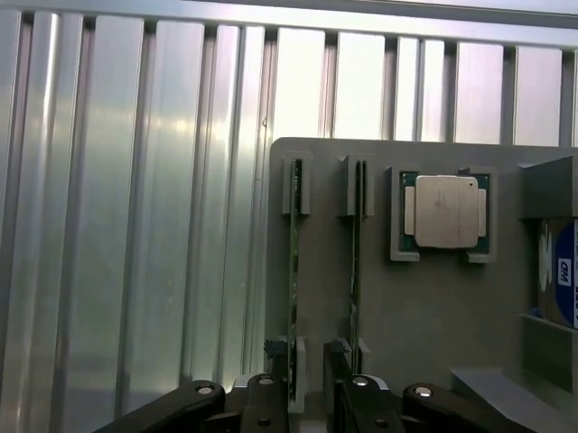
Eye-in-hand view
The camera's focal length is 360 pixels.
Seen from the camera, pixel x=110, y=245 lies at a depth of 225 millimeters.
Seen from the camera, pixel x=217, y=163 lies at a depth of 229 millimeters.
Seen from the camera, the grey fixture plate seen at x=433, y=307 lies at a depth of 220 millimeters.
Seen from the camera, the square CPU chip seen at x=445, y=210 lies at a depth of 209 millimeters.
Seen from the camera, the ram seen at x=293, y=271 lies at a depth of 202 millimeters.
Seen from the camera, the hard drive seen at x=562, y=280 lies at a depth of 198 millimeters.
